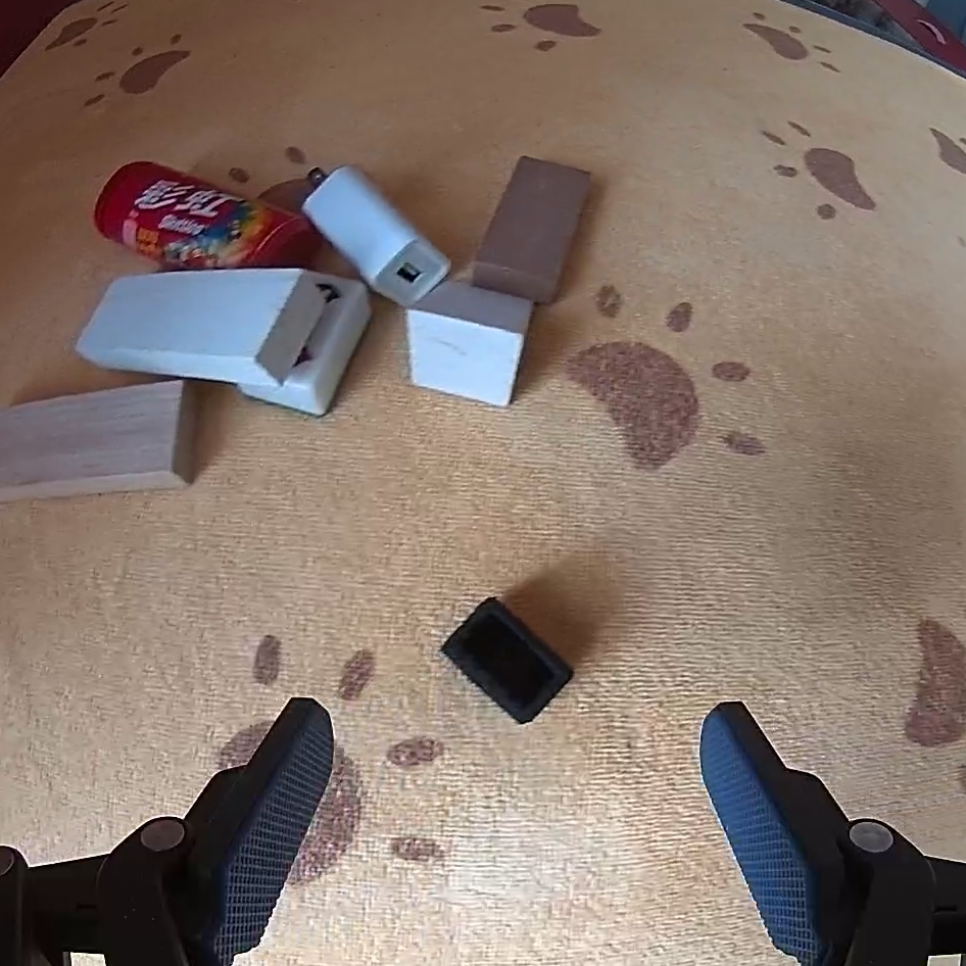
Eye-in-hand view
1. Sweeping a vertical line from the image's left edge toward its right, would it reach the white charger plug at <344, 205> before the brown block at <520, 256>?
yes
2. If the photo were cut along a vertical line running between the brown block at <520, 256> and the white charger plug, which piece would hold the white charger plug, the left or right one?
left
